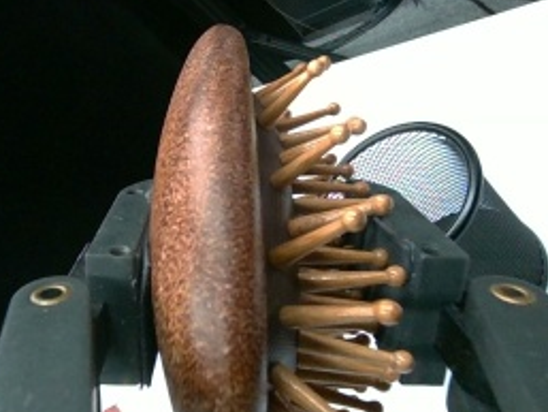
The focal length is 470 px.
Please compare the spot at [54, 240] and the spot at [229, 133] and say which is nearer to the camera.
Answer:
The spot at [229, 133].
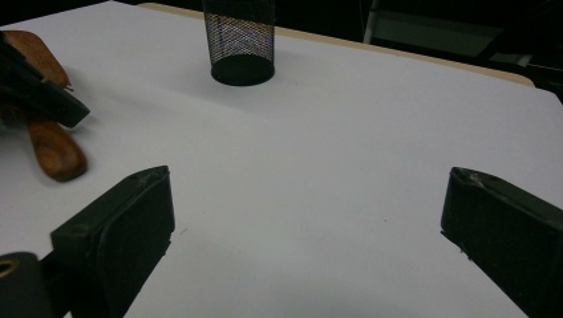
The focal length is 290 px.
Please compare the spot at [279, 235] and the spot at [412, 166] and say which is nearer to the camera.
Answer:
The spot at [279, 235].
